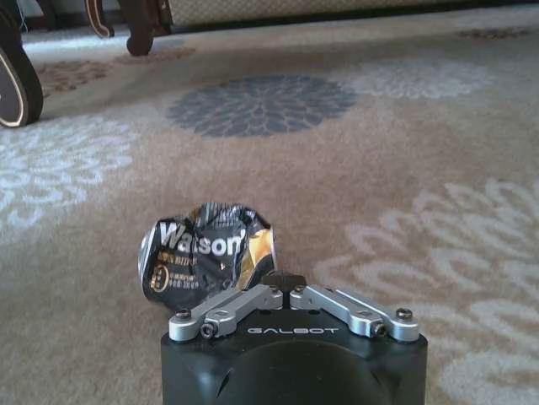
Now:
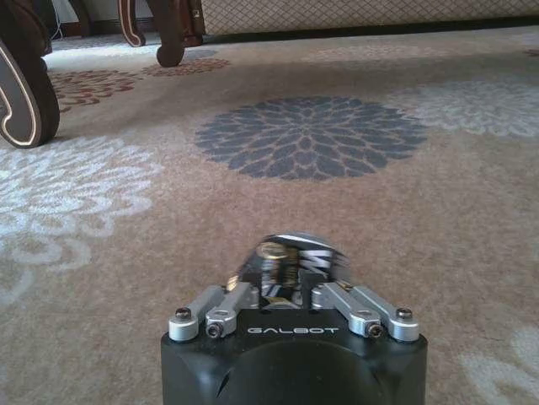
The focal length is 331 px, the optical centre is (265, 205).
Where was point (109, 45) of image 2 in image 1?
[77, 38]
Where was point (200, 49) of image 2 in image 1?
[168, 39]
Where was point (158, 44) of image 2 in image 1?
[127, 35]
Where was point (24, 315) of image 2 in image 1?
[42, 232]
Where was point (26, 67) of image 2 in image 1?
[12, 55]
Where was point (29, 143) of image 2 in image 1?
[18, 123]
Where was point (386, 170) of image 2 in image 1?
[320, 127]
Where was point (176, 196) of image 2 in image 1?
[152, 153]
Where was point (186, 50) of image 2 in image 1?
[155, 39]
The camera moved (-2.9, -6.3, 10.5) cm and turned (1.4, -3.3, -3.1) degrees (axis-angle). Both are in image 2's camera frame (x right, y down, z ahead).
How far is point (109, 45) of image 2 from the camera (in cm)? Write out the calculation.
Match in image 1: (77, 38)
Lens distortion: small
Corrected for the turn = (77, 38) rotated by (-1.4, 3.3, 3.1) degrees = (112, 44)
Shift in x = 112 - 109 = 3 px, too small to triangulate
Depth ≈ 174.4 cm
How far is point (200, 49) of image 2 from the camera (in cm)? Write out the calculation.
Match in image 1: (168, 39)
Lens distortion: small
Corrected for the turn = (168, 39) rotated by (-1.4, 3.3, 3.1) degrees = (198, 47)
Shift in x = 198 - 200 = -2 px, too small to triangulate
Depth ≈ 145.0 cm
